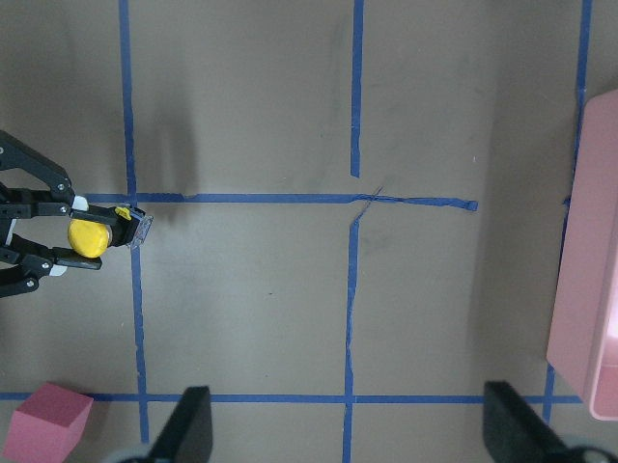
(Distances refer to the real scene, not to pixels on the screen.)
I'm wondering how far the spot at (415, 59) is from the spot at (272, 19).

15.1 centimetres.

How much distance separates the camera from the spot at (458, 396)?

52.2 centimetres.

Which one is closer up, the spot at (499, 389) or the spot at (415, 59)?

The spot at (499, 389).

